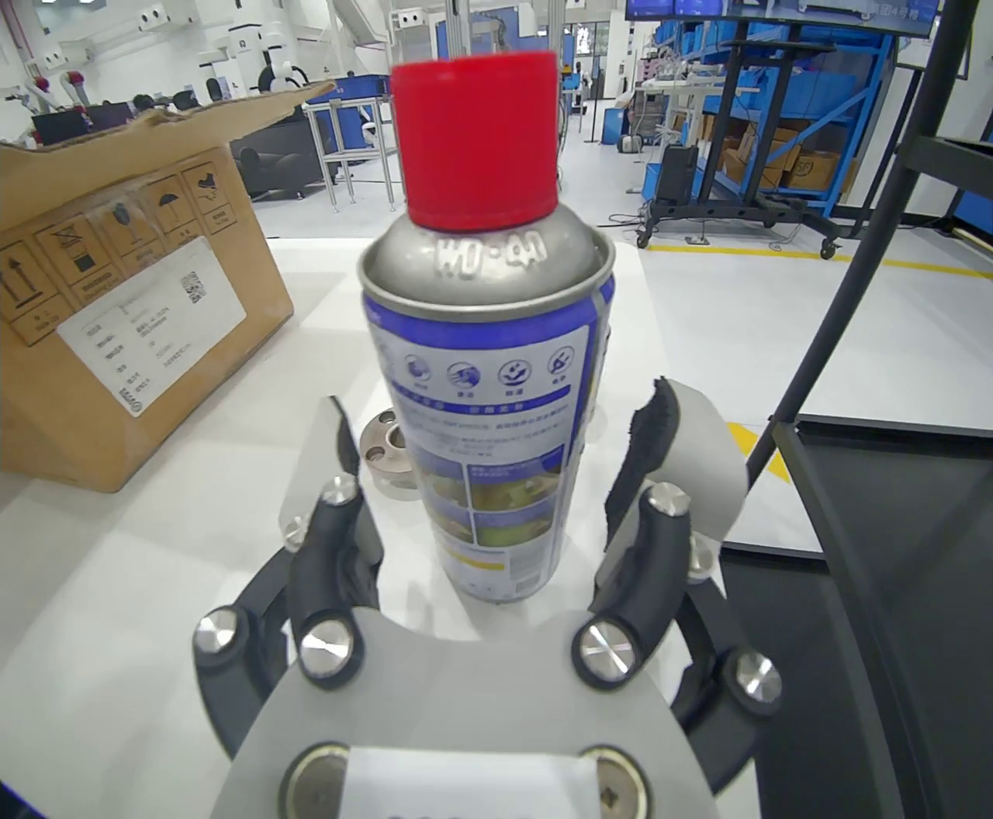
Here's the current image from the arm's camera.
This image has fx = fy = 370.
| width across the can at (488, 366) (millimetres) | 54 |
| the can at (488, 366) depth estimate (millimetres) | 77 |
